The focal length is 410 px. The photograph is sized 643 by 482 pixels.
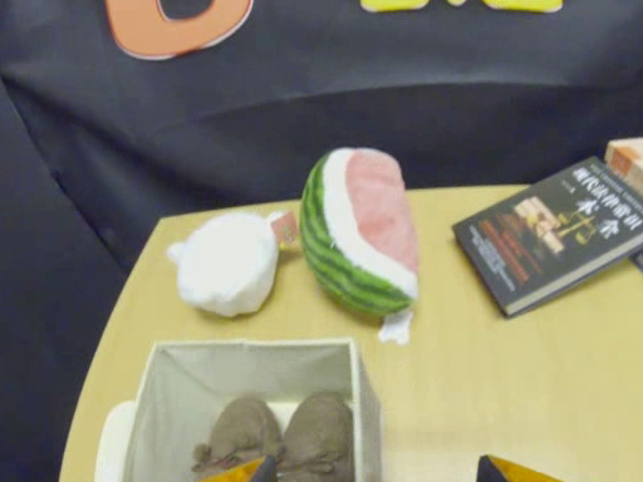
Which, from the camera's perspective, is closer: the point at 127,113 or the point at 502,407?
the point at 502,407

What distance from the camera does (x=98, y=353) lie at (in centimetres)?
55.7

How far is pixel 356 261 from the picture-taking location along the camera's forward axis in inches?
17.69

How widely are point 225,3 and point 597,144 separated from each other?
2.559ft

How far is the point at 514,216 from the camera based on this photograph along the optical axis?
518mm

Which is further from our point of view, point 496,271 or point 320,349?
point 496,271

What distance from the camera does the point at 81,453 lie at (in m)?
0.409

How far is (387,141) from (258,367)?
0.556m

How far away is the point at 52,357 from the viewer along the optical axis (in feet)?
2.645

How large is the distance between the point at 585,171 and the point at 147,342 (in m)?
0.720

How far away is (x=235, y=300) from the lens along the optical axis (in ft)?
1.673

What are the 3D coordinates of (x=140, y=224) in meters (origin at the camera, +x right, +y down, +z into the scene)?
(-0.458, -0.060, 0.945)

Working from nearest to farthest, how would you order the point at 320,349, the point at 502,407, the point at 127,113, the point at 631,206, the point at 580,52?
the point at 320,349 → the point at 502,407 → the point at 631,206 → the point at 580,52 → the point at 127,113

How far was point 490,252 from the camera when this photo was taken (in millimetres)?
497

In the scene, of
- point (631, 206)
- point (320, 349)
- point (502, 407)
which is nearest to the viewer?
point (320, 349)

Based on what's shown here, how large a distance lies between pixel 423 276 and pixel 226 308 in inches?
10.82

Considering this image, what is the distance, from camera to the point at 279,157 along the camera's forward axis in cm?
79.2

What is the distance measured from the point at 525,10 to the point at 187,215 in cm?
79.7

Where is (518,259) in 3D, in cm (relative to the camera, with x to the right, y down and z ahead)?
(24.6, 2.2, 46.9)

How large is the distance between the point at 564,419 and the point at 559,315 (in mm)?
166

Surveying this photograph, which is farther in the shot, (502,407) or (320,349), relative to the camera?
(502,407)

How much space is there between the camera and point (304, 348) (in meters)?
0.316

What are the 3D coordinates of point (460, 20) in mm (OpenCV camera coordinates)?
(211, -444, 564)
